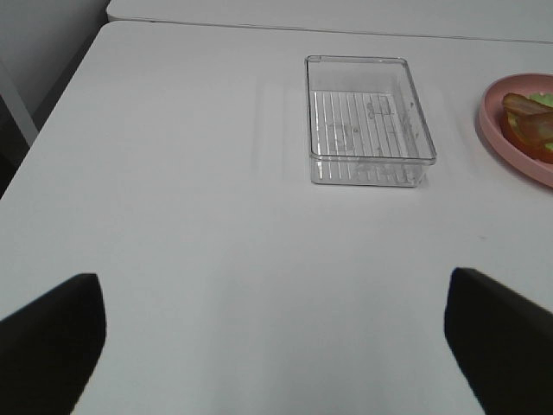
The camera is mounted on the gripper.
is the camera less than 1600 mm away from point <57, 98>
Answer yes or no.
yes

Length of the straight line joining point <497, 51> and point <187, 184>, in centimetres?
approx. 52.9 cm

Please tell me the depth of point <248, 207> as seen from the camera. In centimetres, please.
approx. 45.0 cm

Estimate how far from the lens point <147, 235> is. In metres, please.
approx. 0.422 m

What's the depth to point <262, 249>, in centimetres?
approx. 41.5 cm

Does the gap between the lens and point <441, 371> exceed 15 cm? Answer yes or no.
yes

